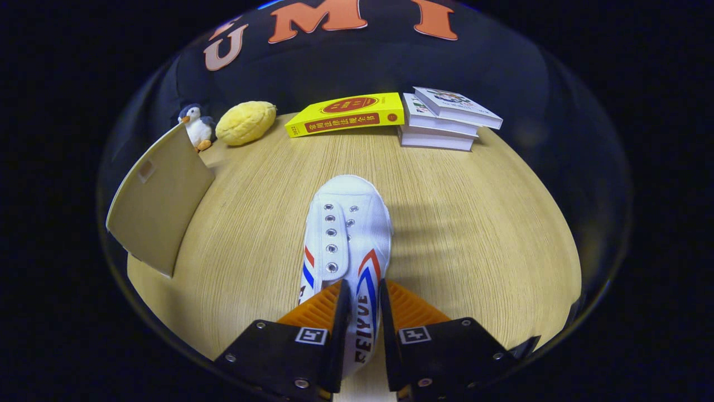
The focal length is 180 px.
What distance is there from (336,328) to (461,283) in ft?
0.456

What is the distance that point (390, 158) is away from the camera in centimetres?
30.4

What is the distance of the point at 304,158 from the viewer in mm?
322

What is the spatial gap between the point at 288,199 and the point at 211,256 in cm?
16.2

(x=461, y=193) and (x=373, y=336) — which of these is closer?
(x=373, y=336)

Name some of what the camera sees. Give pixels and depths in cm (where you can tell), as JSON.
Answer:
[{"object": "yellow book", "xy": [347, 114], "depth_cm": 32.8}, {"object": "penguin toy", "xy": [195, 126]}, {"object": "yellow plush", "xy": [245, 121], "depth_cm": 32.8}]

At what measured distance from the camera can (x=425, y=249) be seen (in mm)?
186

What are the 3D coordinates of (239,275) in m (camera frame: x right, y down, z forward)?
(-0.153, 0.095, 0.173)

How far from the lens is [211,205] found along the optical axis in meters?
0.258

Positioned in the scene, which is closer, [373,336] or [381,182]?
[373,336]

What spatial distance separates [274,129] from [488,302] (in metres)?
0.634

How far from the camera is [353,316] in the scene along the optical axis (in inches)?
4.36

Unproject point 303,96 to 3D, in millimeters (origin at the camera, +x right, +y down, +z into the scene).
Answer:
(-223, -482, 539)

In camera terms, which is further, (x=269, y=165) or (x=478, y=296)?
(x=269, y=165)

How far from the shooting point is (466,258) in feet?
0.565

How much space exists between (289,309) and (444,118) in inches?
16.45

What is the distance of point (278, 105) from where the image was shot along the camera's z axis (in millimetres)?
568

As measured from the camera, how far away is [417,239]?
0.196 metres
